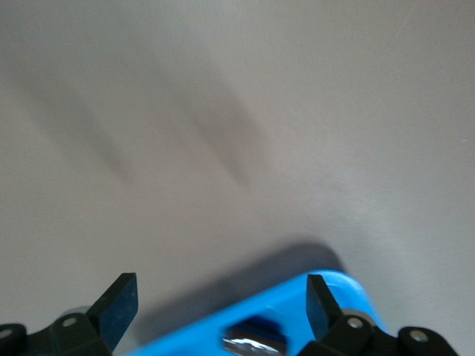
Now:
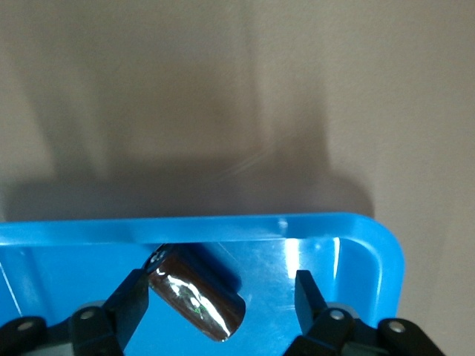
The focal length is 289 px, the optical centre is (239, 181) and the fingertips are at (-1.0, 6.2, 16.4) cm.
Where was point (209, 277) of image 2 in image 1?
[259, 333]
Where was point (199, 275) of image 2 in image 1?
[252, 335]
